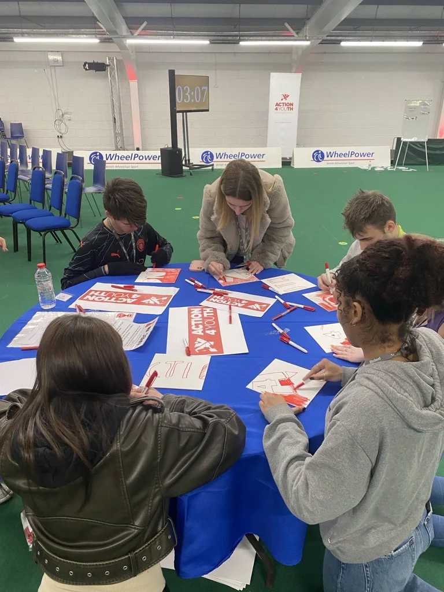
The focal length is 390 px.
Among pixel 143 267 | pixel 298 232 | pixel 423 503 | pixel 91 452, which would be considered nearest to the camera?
pixel 91 452

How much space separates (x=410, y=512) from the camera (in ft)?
2.99

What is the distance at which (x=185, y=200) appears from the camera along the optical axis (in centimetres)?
645

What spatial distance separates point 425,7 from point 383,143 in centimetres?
311

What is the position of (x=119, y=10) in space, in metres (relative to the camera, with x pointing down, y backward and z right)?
(-6.48, -8.80, -2.32)

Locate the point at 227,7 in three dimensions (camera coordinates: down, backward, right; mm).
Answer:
(-6617, -8898, 126)

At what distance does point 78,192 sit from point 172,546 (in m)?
3.85

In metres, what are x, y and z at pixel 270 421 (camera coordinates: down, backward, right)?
(0.34, -1.06, 0.13)

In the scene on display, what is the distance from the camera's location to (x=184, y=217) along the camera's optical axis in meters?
5.60

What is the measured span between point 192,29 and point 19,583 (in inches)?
436

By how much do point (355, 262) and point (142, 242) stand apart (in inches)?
66.4

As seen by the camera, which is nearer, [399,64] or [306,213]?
[306,213]

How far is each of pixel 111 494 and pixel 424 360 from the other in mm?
692

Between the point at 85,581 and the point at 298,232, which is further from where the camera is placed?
the point at 298,232

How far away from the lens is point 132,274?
2121mm

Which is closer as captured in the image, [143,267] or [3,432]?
[3,432]

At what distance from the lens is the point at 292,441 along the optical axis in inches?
37.5

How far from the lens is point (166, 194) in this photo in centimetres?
683

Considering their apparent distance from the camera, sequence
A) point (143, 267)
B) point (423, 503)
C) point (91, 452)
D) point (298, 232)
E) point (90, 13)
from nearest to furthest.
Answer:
point (91, 452), point (423, 503), point (143, 267), point (298, 232), point (90, 13)

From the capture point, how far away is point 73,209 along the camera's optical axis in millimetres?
4180

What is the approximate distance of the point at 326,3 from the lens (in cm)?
788

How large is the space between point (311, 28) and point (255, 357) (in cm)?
1004

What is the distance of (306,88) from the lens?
34.2 ft
